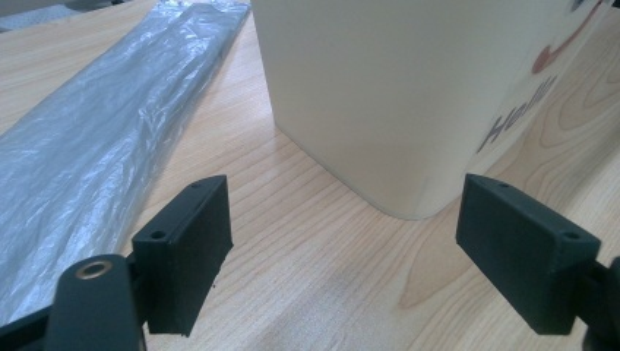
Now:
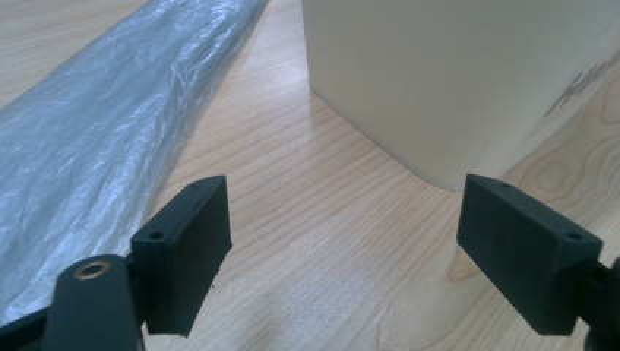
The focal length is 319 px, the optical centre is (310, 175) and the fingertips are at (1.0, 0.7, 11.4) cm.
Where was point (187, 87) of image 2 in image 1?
[155, 129]
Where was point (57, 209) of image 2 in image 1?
[25, 262]
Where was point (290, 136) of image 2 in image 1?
[255, 173]
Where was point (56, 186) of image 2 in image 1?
[24, 237]
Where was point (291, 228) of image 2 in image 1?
[255, 265]
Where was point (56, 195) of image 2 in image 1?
[24, 246]
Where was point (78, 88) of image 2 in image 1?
[47, 135]
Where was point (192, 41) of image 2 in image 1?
[160, 83]
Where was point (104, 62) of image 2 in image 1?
[74, 107]
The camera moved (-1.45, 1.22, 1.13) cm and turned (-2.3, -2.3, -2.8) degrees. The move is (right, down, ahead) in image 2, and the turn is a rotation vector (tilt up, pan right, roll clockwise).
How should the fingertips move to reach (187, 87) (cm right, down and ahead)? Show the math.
Match in image 1: (155, 129)
Lens distortion: small
With the camera's turn undone = (155, 129) rotated by (2.3, 2.3, 2.8) degrees = (172, 110)
Shift in y = 110 − 87 = 23 px
Pixels from centre = 110 − 175 = -65 px
Depth = (focal length × move down − pixels from centre × move ahead) / shift = (319 × 1.22 − (-65) × 1.13) / 23 = (389.18 − (-73.45)) / 23 = 462.63 / 23 = 20.1 cm
Right of the camera = (x − centre x) × depth / focal length = (187 − 310) × 20.1 / 319 = -7.8 cm
Down from the camera = (y − centre y) × depth / focal length = (87 − 175) × 20.1 / 319 = -5.5 cm
From the fingertips = (right, down, depth) − fingertips = (-7.8, -5.5, 20.1) − (1.0, 0.7, 11.4) = (-8.8, -6.2, 8.7) cm
Between the fingers? no
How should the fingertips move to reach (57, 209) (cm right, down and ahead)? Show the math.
Match in image 1: (25, 262)
Lens distortion: small
With the camera's turn undone = (25, 262) rotated by (2.3, 2.3, 2.8) degrees = (46, 233)
Shift in y = 233 − 209 = 24 px
Pixels from centre = 233 − 175 = 58 px
Depth = (focal length × move down − pixels from centre × move ahead) / shift = (319 × 1.22 − 58 × 1.13) / 24 = (389.18 − 65.54) / 24 = 323.64 / 24 = 13.5 cm
Right of the camera ≈ -10.9 cm
Down from the camera ≈ 1.5 cm
From the fingertips = (right, down, depth) − fingertips = (-10.9, 1.5, 13.5) − (1.0, 0.7, 11.4) = (-11.9, 0.8, 2.1) cm
Between the fingers? no
